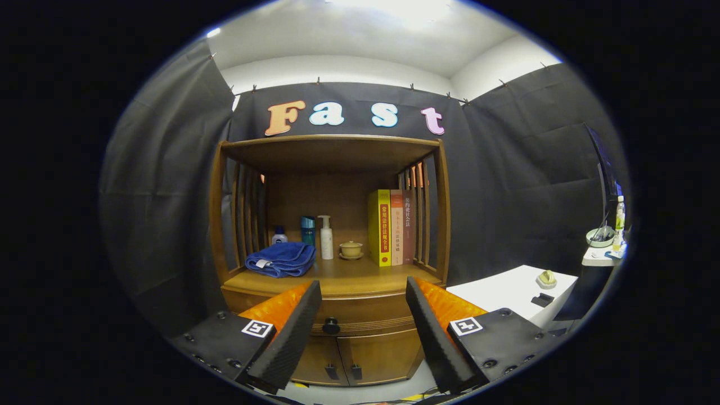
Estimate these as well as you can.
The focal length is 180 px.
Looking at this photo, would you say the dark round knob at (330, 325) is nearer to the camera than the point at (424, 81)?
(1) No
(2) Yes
2
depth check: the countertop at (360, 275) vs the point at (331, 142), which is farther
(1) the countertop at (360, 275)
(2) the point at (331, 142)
1
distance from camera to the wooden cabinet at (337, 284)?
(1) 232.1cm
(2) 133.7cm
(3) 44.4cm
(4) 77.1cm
3
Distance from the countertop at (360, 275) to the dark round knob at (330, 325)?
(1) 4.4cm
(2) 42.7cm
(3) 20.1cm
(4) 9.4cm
3
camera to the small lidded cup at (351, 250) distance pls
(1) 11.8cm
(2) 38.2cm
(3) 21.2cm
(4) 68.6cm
4
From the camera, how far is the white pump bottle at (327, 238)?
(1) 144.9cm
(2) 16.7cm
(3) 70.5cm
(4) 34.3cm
3
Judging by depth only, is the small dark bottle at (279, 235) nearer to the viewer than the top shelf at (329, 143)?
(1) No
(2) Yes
1
